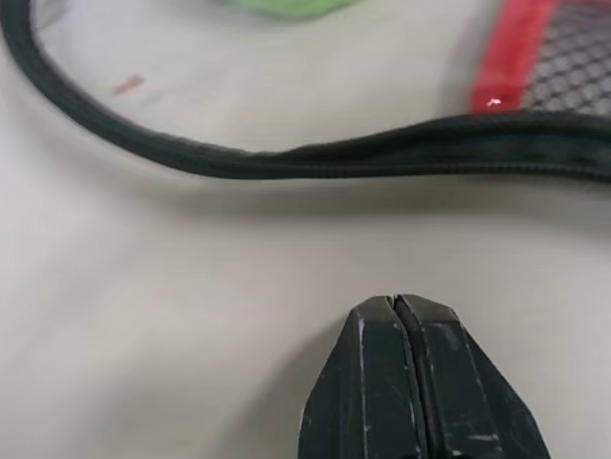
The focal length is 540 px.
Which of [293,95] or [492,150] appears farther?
[293,95]

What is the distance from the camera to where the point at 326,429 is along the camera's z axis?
6.4 centimetres

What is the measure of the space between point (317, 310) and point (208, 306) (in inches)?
0.86

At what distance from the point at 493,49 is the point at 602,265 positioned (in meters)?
0.06

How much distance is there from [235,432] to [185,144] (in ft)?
0.20

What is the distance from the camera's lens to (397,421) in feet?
0.20

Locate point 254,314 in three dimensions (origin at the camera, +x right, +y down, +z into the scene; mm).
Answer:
(-10, 17, 104)

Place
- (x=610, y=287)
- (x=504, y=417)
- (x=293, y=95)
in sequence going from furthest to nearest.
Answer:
(x=293, y=95) → (x=610, y=287) → (x=504, y=417)

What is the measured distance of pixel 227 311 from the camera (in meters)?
0.10

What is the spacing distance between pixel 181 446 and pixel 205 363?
15mm

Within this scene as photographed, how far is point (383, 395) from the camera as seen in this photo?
65 millimetres

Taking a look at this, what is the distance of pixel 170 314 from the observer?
107 mm

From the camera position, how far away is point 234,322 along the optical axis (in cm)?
10.4

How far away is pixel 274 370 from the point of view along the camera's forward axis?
9.8 cm

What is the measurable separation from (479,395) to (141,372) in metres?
0.07

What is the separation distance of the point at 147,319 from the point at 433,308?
57 mm

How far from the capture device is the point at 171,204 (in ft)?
0.38

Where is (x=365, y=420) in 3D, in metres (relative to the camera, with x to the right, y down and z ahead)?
(0.007, 0.023, 0.061)

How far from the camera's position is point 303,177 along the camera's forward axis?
0.369 ft

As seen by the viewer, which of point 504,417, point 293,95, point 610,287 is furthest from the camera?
point 293,95

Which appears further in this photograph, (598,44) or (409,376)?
(598,44)

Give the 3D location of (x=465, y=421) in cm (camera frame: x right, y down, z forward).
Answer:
(1.9, 2.3, 6.1)
